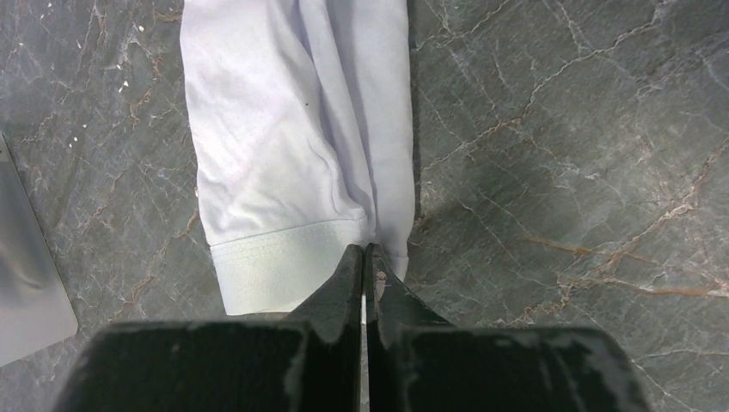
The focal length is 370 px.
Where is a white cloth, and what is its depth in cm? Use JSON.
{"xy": [297, 63], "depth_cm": 13.3}
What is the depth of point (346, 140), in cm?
13.5
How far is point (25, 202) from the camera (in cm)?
25.9
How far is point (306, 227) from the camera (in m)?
0.141
